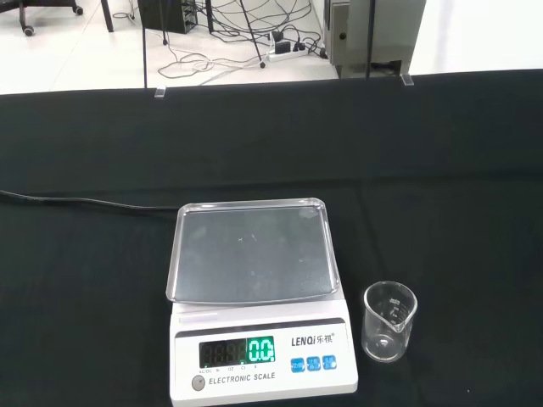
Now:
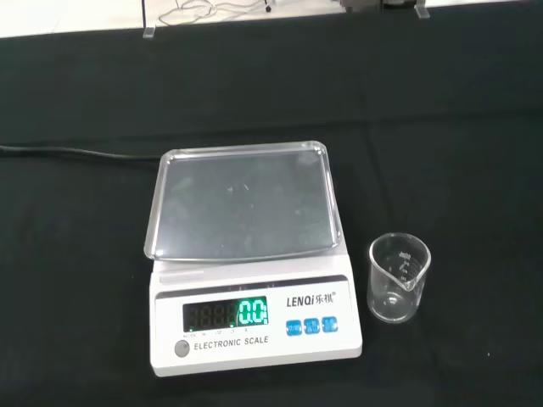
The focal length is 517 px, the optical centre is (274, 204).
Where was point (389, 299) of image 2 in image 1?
[381, 341]
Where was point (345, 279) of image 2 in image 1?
[343, 321]
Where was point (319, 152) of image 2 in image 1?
[318, 207]
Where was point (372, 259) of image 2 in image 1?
[366, 304]
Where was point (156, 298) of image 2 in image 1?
[176, 336]
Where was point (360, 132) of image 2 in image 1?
[353, 188]
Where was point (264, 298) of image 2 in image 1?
[271, 337]
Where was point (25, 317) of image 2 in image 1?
[52, 354]
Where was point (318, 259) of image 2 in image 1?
[319, 303]
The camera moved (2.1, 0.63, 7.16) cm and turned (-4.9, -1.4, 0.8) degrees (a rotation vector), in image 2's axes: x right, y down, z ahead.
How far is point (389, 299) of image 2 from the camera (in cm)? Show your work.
Same point in image 1: (381, 341)
Lens distortion: small
Corrected for the turn = (381, 341) rotated by (4.9, 1.4, -0.8) degrees = (394, 294)
Parallax in x = 394 - 389 = 5 px, too small to triangulate
Depth ≈ 47.3 cm
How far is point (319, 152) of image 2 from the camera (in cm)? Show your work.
Same point in image 1: (318, 207)
Lens distortion: small
Corrected for the turn = (318, 207) rotated by (4.9, 1.4, -0.8) degrees = (331, 162)
Parallax in x = 331 - 319 = 12 px
Pixels from centre = 331 - 274 = 57 px
Depth = (focal length · move right - pixels from centre · move ahead) / parallax = (517 · 2.1 - 57 · 7.16) / 12 = (1085.7 - 408.12) / 12 = 677.58 / 12 = 56.5 cm
